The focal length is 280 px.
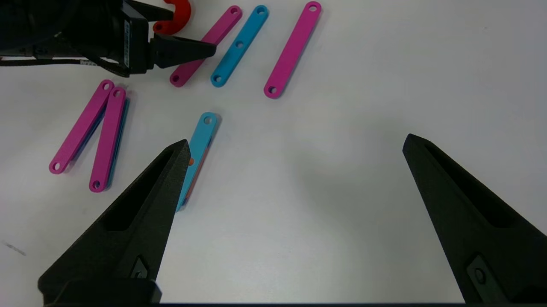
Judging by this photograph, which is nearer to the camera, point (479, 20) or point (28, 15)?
point (28, 15)

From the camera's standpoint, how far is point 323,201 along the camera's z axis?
28.7 centimetres

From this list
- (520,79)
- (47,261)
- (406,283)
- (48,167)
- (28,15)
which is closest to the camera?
(28,15)

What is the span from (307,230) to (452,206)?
0.206 metres

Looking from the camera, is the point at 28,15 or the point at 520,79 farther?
the point at 520,79

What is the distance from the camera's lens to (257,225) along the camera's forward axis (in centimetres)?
29.1

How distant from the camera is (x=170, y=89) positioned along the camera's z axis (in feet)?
1.122

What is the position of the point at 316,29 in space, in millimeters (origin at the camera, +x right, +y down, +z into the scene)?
(49, -153, 333)

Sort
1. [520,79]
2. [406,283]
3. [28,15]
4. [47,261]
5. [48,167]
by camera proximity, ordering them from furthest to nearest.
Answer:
[48,167] → [47,261] → [520,79] → [406,283] → [28,15]

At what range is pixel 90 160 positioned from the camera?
1.103 feet

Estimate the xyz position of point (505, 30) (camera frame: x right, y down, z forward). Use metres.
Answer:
(0.251, -0.139, 0.302)

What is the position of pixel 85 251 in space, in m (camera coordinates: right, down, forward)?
(-0.049, 0.024, 0.071)

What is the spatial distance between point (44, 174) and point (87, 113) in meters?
0.094

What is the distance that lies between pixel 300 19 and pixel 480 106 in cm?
21.7

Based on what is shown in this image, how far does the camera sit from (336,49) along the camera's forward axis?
323 millimetres

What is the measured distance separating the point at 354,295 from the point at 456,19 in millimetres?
320

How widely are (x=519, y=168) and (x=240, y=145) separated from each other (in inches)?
11.12

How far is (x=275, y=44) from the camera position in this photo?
33.6cm

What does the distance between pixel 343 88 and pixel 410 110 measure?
0.075 m

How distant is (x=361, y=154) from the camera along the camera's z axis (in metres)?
0.293

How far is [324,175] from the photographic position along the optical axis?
293 mm

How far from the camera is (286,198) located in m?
0.293

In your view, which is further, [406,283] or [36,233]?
[36,233]
